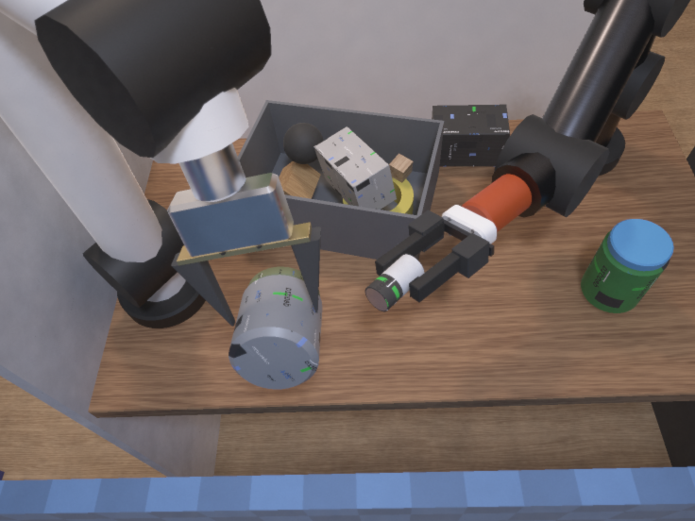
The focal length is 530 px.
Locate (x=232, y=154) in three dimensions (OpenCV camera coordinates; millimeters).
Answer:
(-92, -85, 423)

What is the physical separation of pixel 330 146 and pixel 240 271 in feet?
0.81

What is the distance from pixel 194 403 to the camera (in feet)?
2.41

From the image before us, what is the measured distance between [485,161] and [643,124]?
0.30 metres

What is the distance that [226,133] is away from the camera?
0.39 metres

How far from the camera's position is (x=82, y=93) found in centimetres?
37.5

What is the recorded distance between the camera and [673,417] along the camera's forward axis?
119.6 centimetres

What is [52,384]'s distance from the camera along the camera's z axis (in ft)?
2.18

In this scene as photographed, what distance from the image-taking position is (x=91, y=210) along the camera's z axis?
59.9cm

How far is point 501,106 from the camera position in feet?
2.99

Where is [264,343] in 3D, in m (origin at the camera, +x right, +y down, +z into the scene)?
(-0.076, 0.076, 0.486)

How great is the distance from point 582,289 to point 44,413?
4.416ft

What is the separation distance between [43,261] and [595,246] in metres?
0.79

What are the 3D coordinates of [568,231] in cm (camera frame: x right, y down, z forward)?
(35.1, -4.5, 85.1)

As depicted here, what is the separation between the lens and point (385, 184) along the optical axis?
79.5 cm

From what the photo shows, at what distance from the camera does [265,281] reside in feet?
1.76

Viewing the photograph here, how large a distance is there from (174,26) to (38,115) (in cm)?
22.8

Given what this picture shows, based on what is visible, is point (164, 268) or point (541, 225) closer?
point (164, 268)

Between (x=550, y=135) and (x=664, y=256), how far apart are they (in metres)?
0.21

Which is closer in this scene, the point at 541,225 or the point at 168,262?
the point at 168,262
